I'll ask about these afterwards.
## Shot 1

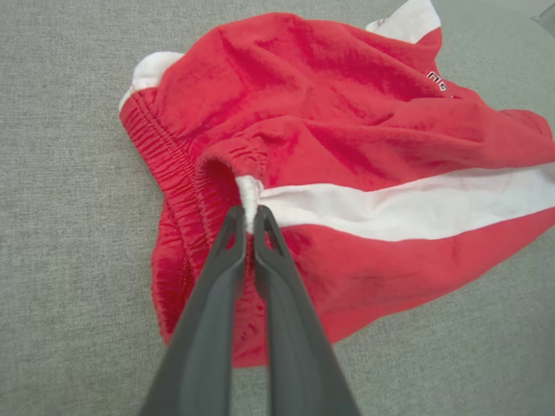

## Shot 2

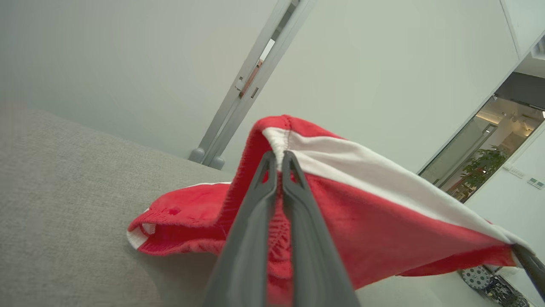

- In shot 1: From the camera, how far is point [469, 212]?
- 172 millimeters
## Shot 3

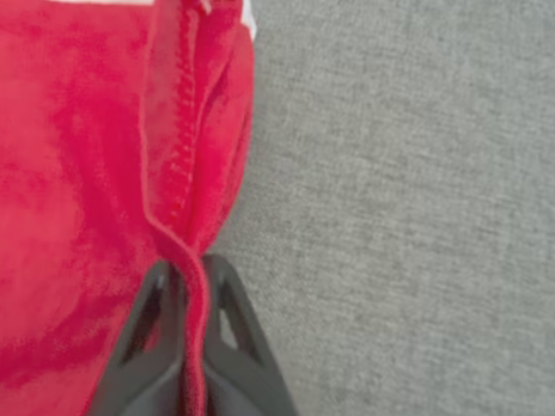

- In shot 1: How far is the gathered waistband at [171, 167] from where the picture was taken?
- 130 millimeters
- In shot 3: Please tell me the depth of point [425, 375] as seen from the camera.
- 132 millimeters
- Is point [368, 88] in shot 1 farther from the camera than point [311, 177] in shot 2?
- yes
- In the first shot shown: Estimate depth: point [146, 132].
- 126 millimeters
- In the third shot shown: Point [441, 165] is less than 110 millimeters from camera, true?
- no
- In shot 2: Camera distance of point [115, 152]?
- 283 millimeters
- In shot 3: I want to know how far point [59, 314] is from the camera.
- 114 millimeters
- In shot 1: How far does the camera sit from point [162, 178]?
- 130 millimeters
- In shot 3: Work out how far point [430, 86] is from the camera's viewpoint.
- 172 millimeters
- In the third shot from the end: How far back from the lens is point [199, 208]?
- 126 millimeters
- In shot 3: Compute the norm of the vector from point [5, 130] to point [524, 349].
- 127 millimeters
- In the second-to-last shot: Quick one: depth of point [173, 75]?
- 549 millimeters
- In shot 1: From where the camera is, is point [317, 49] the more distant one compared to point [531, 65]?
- no
